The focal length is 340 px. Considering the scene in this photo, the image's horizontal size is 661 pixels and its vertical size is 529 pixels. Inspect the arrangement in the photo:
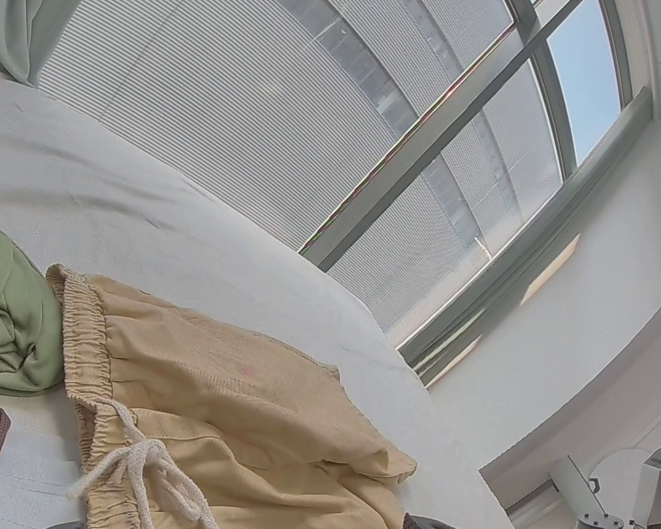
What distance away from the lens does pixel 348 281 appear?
5.745 ft

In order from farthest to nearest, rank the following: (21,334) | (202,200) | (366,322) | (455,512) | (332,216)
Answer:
(332,216) → (366,322) → (202,200) → (455,512) → (21,334)

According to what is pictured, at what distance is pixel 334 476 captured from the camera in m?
0.304

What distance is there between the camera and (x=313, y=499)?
23.2cm

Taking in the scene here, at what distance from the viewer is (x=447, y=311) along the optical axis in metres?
2.094

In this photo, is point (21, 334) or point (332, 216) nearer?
point (21, 334)

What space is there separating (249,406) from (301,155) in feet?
4.337

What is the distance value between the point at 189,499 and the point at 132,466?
0.045m

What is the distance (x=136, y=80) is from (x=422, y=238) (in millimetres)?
1468

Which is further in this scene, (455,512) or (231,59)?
(231,59)

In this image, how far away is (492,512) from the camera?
29.31 inches

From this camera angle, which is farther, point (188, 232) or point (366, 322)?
point (366, 322)

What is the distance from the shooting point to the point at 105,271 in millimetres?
301

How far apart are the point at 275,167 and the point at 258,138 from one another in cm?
14.3

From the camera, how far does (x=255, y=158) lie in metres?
1.326

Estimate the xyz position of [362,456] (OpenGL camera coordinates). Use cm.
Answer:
(4.1, -19.2, -31.7)

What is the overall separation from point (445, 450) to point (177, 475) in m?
0.832

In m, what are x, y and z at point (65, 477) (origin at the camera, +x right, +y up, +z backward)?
(-0.136, -0.107, -0.117)

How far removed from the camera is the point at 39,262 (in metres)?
0.233

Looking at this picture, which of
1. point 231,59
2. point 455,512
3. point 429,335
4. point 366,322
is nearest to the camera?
point 455,512

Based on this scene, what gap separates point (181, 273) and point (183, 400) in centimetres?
28.0

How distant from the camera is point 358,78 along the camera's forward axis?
53.95 inches

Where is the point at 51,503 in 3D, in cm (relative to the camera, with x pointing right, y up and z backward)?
(-13.2, -11.1, -9.8)
